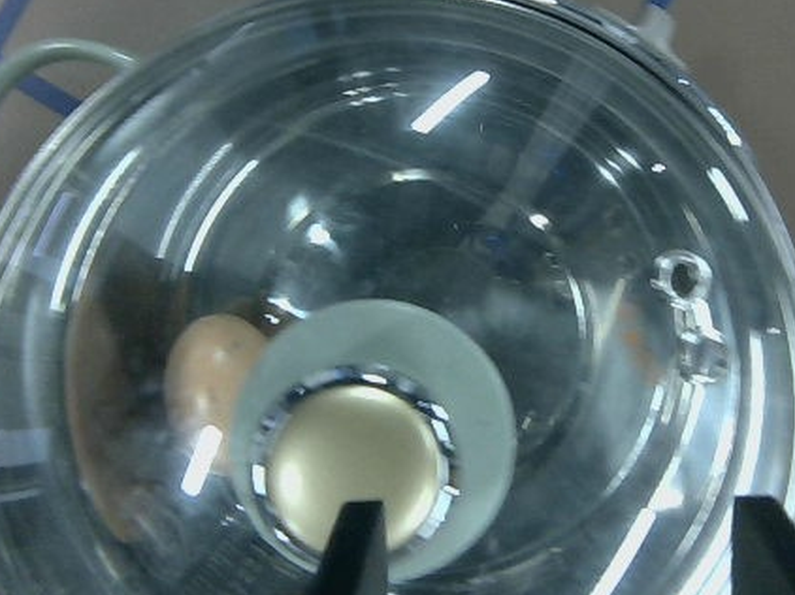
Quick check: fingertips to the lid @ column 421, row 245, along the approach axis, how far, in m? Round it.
Around 0.17 metres forward.
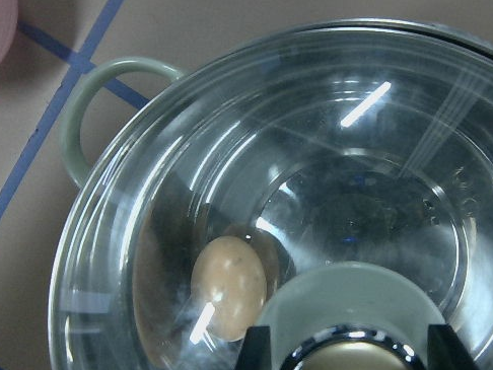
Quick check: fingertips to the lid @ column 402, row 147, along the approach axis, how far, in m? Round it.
Around 0.11 metres forward.
